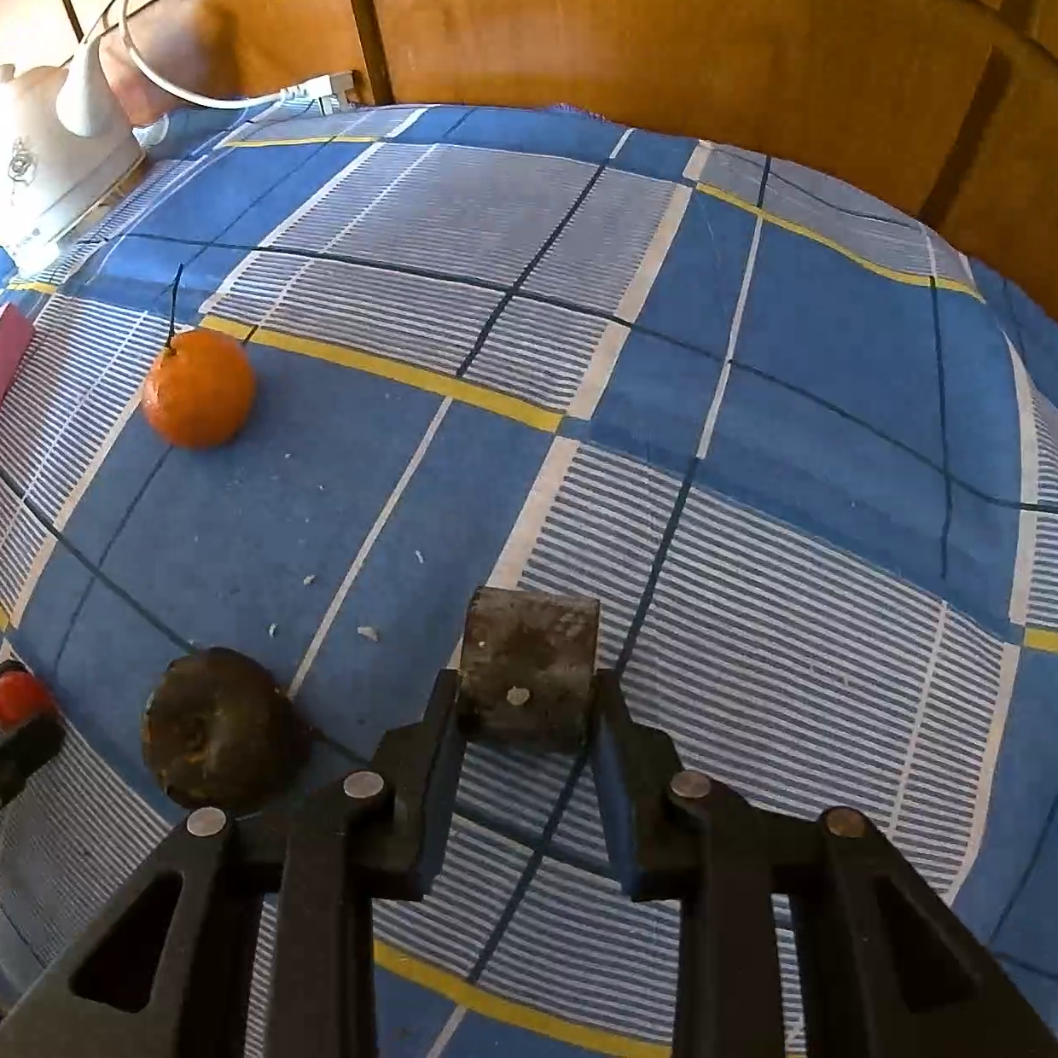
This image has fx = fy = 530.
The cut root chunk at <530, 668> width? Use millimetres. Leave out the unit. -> 27
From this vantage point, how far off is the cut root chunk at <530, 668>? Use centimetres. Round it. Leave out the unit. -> 10
